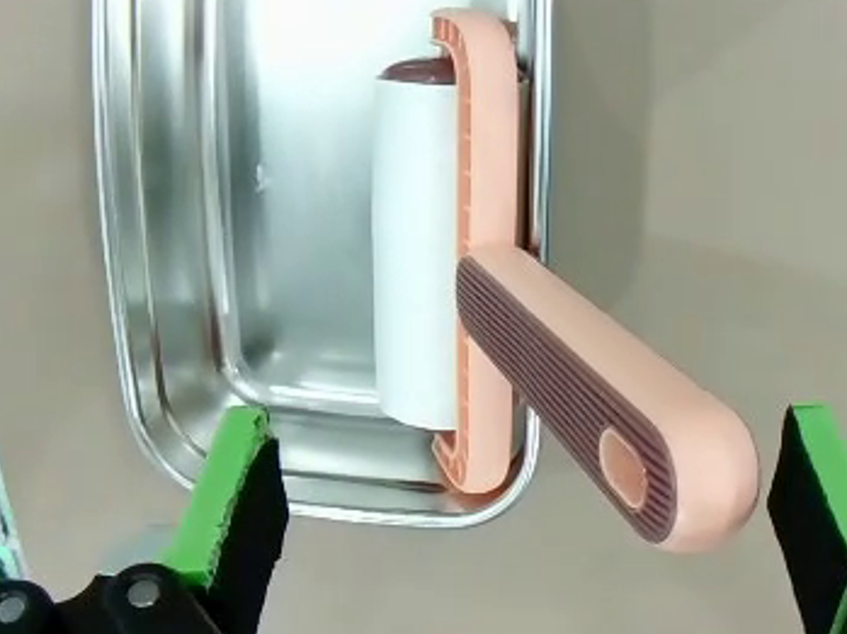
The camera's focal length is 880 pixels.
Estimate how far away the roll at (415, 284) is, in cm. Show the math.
Physical size ≈ 10.4 cm
Edge pixels: (415, 61), (415, 426)
Apparent size = 426 - 61 = 365 px
Distance from the camera = focal length × physical size / apparent size = 880 × 10.4 / 365 = 25.1 cm
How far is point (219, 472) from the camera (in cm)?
11.5
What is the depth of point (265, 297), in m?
0.292
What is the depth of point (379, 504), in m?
0.247
